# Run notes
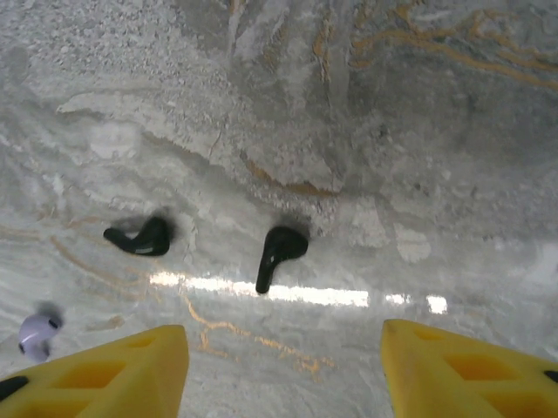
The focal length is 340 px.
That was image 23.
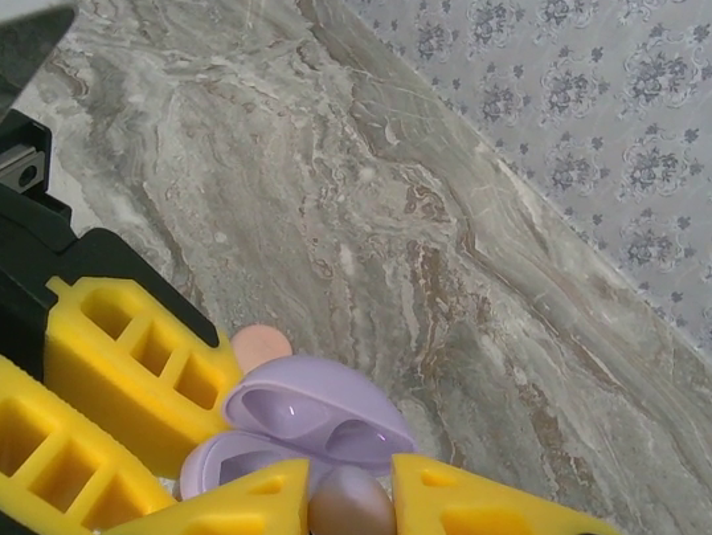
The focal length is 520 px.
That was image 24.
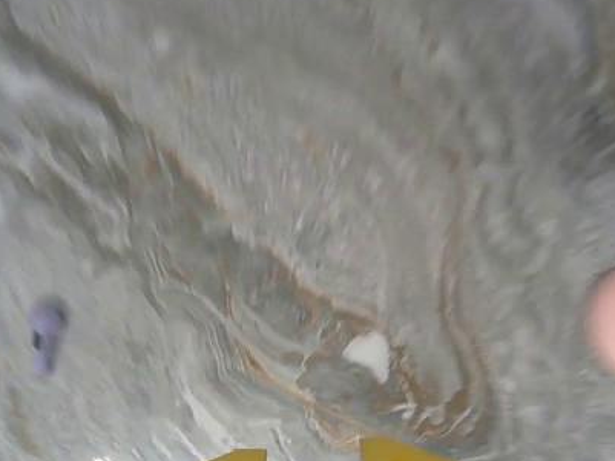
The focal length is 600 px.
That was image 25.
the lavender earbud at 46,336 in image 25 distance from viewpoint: 10.8in
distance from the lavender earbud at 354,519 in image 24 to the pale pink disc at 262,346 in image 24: 12.3in
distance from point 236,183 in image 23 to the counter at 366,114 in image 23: 2.1in
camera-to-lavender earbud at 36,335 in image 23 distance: 6.6in
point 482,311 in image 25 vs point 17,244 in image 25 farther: point 17,244 in image 25
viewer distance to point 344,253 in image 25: 10.3in
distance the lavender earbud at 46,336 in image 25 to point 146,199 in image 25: 3.1in
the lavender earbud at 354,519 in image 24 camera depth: 3.4in
